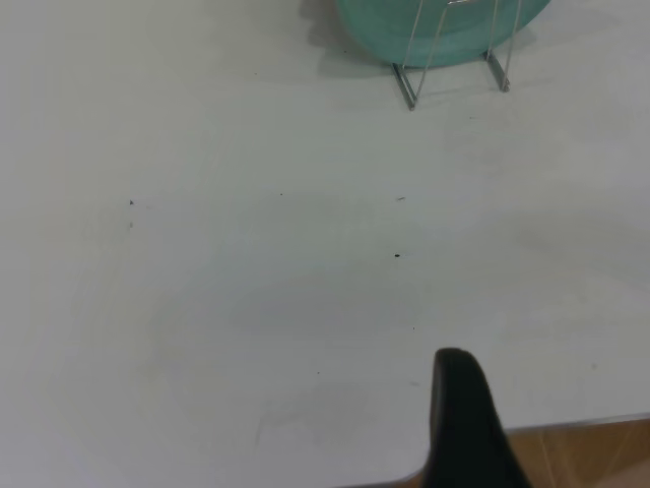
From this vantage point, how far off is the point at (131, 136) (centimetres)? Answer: around 52.7 cm
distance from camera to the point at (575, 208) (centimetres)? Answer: around 49.4 cm
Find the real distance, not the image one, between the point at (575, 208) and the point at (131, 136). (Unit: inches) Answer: around 14.5 in
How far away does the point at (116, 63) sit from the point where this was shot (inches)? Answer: around 22.2 in
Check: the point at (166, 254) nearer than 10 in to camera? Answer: no
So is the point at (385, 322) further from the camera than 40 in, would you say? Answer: no
